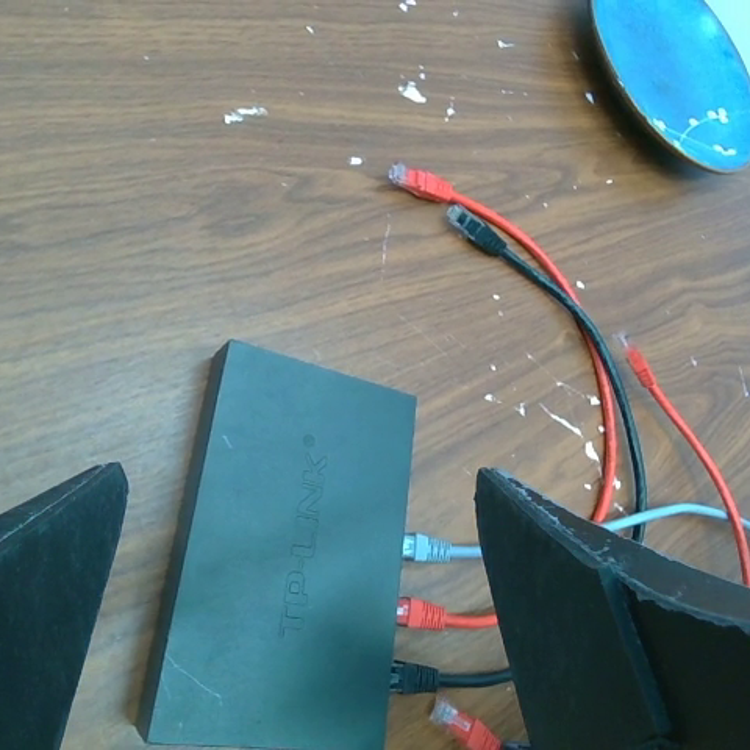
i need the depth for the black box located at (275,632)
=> 0.243 m.
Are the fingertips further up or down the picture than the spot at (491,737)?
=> Up.
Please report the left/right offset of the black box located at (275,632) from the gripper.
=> 0.014 m to the left.
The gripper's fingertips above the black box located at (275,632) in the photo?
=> Yes.
